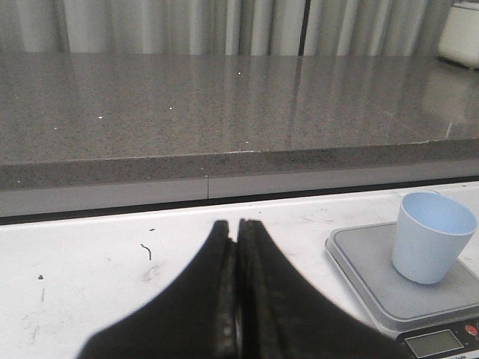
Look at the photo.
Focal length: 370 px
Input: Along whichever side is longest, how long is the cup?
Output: 101 mm
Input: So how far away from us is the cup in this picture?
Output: 370 mm
